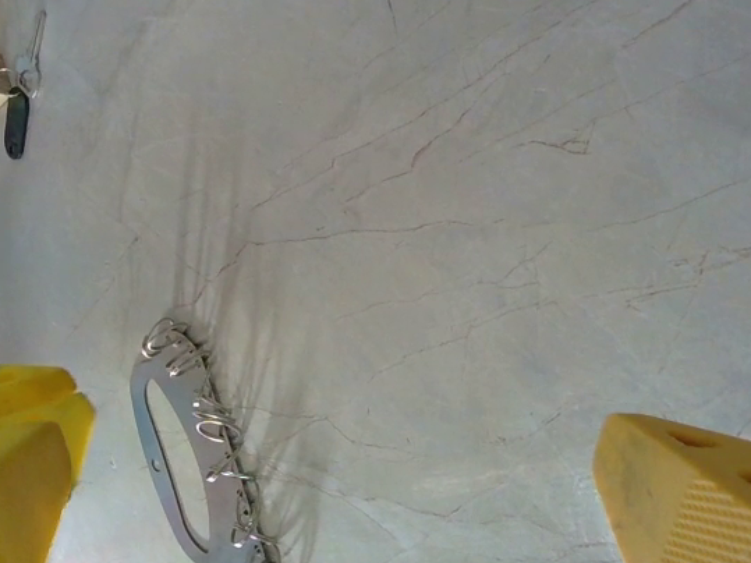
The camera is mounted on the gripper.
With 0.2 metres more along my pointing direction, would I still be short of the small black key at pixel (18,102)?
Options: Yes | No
Yes

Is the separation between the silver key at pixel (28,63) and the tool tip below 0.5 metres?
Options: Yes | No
Yes

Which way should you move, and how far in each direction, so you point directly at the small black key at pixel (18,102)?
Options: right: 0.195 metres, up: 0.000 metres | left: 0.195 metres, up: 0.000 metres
left: 0.195 metres, up: 0.000 metres

